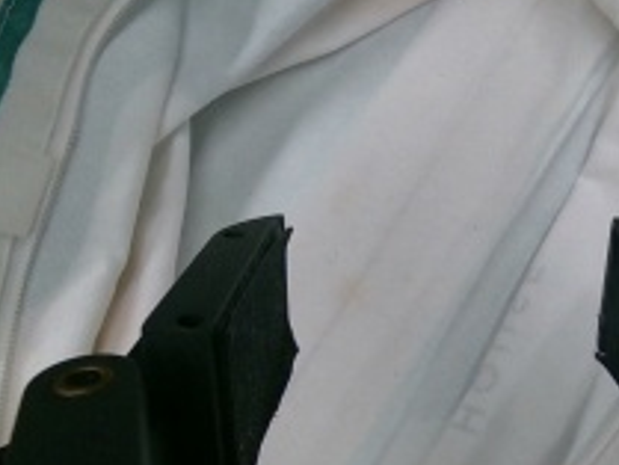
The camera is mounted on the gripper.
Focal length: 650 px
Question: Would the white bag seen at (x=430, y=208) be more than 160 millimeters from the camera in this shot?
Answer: yes

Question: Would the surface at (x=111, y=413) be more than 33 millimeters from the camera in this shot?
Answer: yes

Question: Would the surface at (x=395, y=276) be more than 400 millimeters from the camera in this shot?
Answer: no

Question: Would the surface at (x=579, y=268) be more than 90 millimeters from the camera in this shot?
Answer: yes

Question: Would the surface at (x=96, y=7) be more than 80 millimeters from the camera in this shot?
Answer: yes

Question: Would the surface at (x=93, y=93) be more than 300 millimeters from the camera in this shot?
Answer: no

